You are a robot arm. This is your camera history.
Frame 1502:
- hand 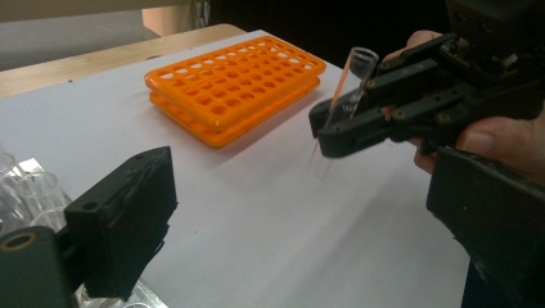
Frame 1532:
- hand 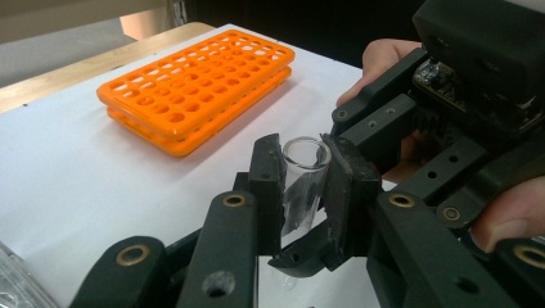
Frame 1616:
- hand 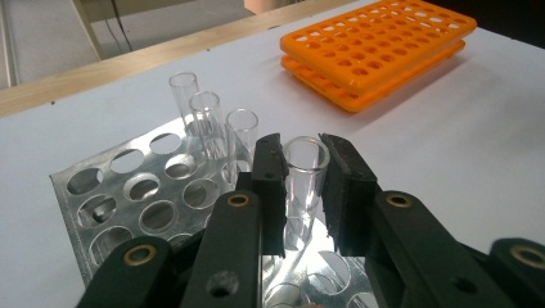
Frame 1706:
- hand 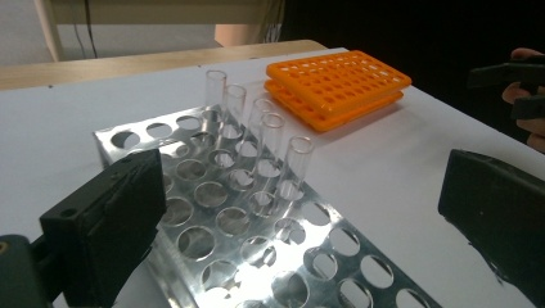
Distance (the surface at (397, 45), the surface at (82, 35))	1435mm.
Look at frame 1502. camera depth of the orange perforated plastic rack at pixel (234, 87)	341mm.
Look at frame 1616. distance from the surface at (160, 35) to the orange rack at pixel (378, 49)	1896mm.
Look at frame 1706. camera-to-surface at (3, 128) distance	265mm.
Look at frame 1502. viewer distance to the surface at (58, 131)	298mm.
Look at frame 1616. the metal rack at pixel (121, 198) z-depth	143mm.
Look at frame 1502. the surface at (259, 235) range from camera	251mm.
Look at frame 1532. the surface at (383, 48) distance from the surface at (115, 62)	471mm.
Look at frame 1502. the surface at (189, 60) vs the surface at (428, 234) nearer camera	The surface at (428, 234).
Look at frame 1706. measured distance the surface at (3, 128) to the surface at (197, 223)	253mm.
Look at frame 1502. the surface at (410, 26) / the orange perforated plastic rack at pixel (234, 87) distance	851mm.
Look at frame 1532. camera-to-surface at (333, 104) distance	402mm.
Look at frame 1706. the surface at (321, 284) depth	140mm.
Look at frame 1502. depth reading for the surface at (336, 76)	516mm.
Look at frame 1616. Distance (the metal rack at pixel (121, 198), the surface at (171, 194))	26mm.
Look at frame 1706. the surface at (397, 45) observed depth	1159mm.
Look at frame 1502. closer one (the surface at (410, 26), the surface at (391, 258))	The surface at (391, 258).
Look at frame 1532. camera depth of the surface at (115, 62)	480mm.
